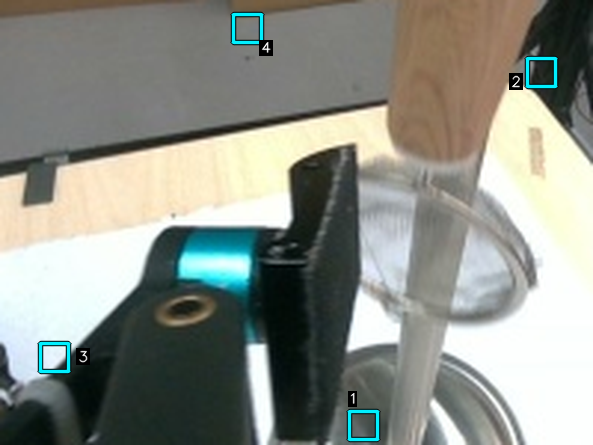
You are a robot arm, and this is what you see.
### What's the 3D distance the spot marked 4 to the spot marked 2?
0.82 metres

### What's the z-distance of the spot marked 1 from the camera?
0.37 metres

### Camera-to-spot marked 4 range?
1.77 metres

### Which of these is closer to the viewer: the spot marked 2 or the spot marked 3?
The spot marked 3

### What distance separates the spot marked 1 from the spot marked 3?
0.19 metres

